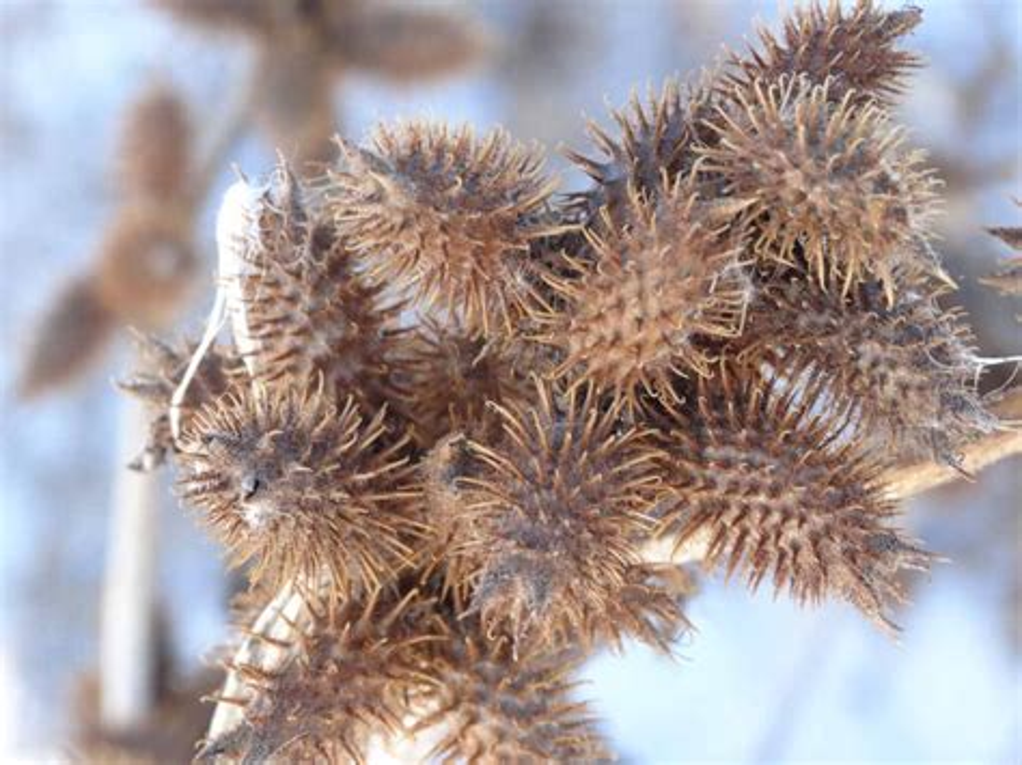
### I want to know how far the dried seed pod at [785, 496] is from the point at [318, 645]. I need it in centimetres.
4.4

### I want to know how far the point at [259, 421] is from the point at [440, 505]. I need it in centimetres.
1.8

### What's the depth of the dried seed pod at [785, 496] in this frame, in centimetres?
14.9

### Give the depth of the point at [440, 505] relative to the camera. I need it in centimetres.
15.4

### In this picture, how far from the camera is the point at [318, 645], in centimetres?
15.6

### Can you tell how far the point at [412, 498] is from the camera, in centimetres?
15.6

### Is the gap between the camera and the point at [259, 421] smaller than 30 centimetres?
yes

